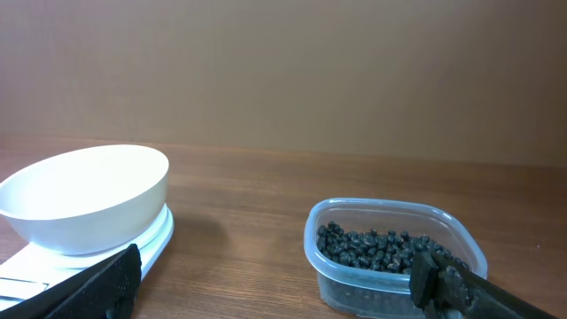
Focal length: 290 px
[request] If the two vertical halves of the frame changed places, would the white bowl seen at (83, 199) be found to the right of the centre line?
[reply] yes
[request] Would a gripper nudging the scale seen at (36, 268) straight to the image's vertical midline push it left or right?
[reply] right
